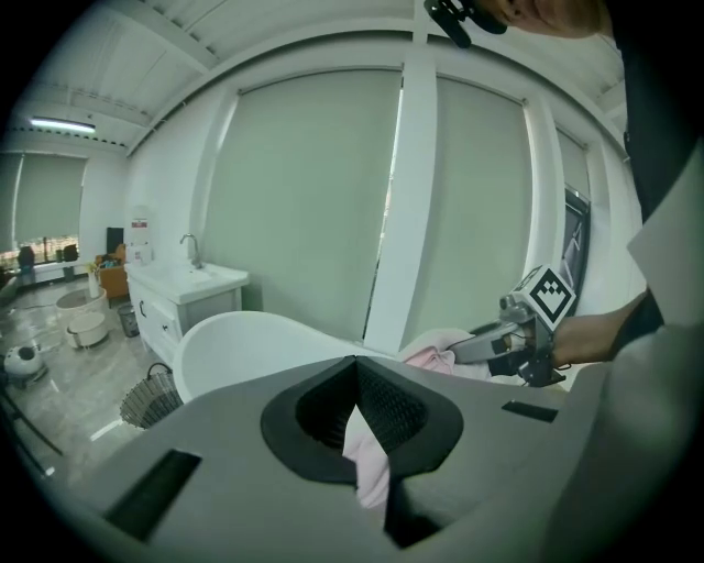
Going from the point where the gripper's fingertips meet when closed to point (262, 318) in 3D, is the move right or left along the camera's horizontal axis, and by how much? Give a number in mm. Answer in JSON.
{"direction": "left", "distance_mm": 542}

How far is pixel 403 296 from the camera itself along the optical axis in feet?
2.81

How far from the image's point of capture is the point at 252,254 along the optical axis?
1.16m

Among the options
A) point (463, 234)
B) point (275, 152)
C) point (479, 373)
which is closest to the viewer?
point (479, 373)

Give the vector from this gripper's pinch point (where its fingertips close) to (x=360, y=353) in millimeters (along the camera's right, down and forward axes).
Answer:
(26, 371, 784)

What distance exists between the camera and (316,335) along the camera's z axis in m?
0.93

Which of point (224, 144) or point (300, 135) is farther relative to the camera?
point (224, 144)

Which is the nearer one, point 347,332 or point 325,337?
point 325,337

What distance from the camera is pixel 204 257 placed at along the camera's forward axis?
1.26 m

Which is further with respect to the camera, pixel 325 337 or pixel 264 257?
pixel 264 257

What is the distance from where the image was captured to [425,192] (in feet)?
2.48

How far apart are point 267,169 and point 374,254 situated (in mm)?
1033

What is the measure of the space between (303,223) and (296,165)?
439 mm

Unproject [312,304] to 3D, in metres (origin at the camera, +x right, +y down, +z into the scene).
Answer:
(-0.289, 0.177, 1.135)

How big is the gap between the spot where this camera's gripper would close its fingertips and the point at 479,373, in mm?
194

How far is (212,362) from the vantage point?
55.7cm

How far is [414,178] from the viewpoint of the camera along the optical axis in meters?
0.75

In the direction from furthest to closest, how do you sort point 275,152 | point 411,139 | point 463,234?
point 275,152 → point 463,234 → point 411,139

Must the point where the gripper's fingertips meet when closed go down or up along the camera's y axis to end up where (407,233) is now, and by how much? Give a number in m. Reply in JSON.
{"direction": "up", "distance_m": 0.282}

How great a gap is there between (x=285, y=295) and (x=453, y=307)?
1.17 m

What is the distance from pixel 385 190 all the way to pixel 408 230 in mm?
345

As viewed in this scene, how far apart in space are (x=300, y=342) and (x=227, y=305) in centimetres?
55.4

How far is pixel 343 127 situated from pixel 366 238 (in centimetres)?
82.1

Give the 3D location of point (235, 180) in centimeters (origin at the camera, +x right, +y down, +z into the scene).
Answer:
(-98.9, -82.2, 109.9)

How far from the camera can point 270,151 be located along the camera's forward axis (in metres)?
1.02

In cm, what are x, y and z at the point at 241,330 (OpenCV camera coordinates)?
(-60.3, 27.7, 76.9)

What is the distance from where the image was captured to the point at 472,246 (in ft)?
3.00
